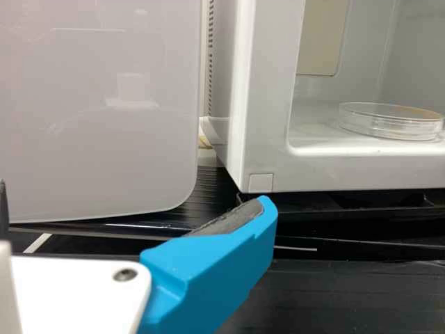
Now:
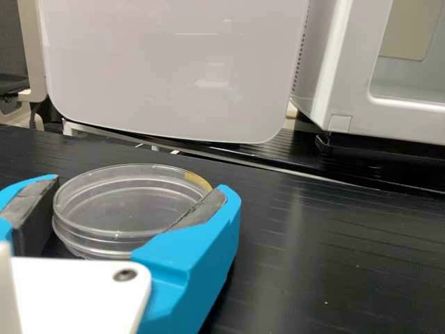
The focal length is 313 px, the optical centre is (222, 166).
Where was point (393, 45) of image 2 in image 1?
[304, 62]
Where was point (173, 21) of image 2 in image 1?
[19, 69]
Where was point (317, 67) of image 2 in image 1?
[224, 111]
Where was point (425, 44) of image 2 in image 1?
[335, 58]
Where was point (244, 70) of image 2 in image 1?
[133, 125]
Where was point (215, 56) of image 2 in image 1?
[90, 110]
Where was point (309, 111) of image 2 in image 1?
[225, 160]
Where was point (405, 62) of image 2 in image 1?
[317, 78]
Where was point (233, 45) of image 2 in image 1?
[112, 95]
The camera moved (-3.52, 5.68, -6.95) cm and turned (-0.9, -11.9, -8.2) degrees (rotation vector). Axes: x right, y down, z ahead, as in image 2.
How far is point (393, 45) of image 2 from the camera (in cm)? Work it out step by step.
Same point in image 1: (304, 62)
Lens distortion: small
Corrected for the turn = (304, 62) rotated by (0.9, 11.9, 8.2) degrees = (395, 66)
Shift in y = 66 - 45 = 21 px
Pixels from centre = 66 - 166 = -100 px
Depth = (focal length × move down - pixels from centre × move ahead) / shift = (313 × 5.68 - (-100) × (-6.95)) / 21 = (1777.84 - 695) / 21 = 1082.84 / 21 = 51.6 cm
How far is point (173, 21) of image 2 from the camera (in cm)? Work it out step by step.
Same point in image 1: (19, 69)
Lens distortion: small
Corrected for the turn = (19, 69) rotated by (0.9, 11.9, 8.2) degrees = (115, 52)
Shift in x = 115 - 173 = -58 px
Pixels from centre = 115 - 222 = -107 px
Depth = (focal length × move right - pixels from centre × move ahead) / shift = (313 × (-3.52) - (-107) × (-6.95)) / (-58) = (-1101.76 - 743.65) / (-58) = -1845.41 / (-58) = 31.8 cm
